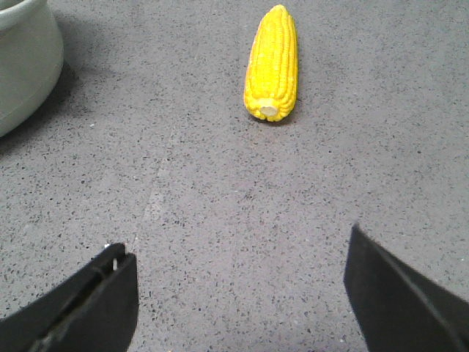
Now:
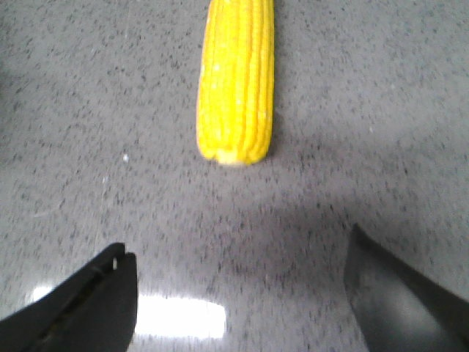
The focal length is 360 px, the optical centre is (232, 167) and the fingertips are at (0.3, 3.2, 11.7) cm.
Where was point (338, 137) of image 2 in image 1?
[342, 115]
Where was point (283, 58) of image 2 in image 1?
[302, 74]
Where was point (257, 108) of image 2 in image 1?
[287, 76]
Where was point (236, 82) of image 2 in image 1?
[274, 60]
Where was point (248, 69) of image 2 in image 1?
[281, 55]
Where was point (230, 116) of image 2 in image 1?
[270, 75]
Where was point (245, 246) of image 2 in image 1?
[276, 171]
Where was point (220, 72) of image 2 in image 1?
[263, 57]
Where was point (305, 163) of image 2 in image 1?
[319, 128]
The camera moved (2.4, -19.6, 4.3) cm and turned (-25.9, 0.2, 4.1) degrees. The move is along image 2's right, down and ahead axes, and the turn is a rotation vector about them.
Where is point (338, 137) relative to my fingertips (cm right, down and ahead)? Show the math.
Same point in image 1: (342, 115)
Lens distortion: small
Corrected for the turn = (342, 115) rotated by (25.9, -0.2, -4.1) degrees = (351, -87)
Disparity in y = -87 - 137 = -224 px
Pixels from centre = -87 - 167 = -254 px
Depth = (focal length · move down - pixels from centre · move ahead) / disparity = (360 · (-19.6) - (-254) · 4.3) / (-224) = (-7056 - (-1092.2)) / (-224) = -5963.8 / (-224) = 26.6 cm
Right of the camera = (x - centre x) · depth / focal length = (338 - 232) · 26.6 / 360 = 7.8 cm
Down from the camera = (y - centre y) · depth / focal length = (137 - 167) · 26.6 / 360 = -2.2 cm
Offset = (right, down, depth) - fingertips = (7.8, -2.2, 26.6) - (0.3, 3.2, 11.7) = (7.5, -5.4, 14.9) cm
Between the fingers? no
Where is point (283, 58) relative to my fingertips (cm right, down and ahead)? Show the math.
Same point in image 1: (302, 74)
Lens distortion: small
Corrected for the turn = (302, 74) rotated by (25.9, -0.2, -4.1) degrees = (304, -146)
Disparity in y = -146 - 58 = -204 px
Pixels from centre = -146 - 167 = -313 px
Depth = (focal length · move down - pixels from centre · move ahead) / disparity = (360 · (-19.6) - (-313) · 4.3) / (-204) = (-7056 - (-1345.9)) / (-204) = -5710.1 / (-204) = 28.0 cm
Right of the camera = (x - centre x) · depth / focal length = (283 - 232) · 28.0 / 360 = 4.0 cm
Down from the camera = (y - centre y) · depth / focal length = (58 - 167) · 28.0 / 360 = -8.5 cm
Offset = (right, down, depth) - fingertips = (4.0, -8.5, 28.0) - (0.3, 3.2, 11.7) = (3.7, -11.7, 16.3) cm
Between the fingers? no
